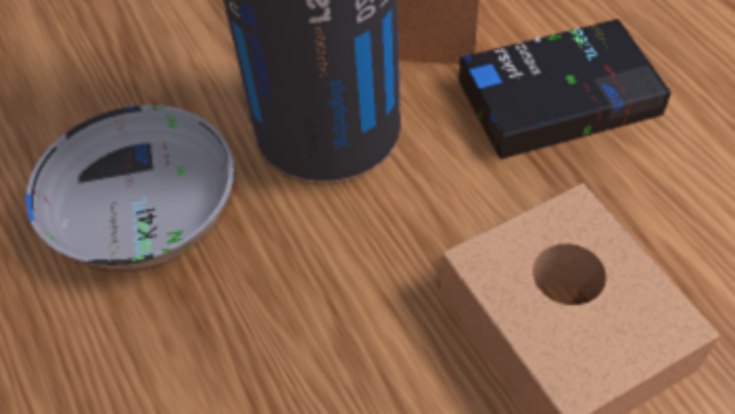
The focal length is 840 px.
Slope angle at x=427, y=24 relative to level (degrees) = 90
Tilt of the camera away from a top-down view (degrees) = 37
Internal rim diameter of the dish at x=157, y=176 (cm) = 6.5
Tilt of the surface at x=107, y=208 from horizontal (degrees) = 0
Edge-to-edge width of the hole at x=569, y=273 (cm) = 2.2
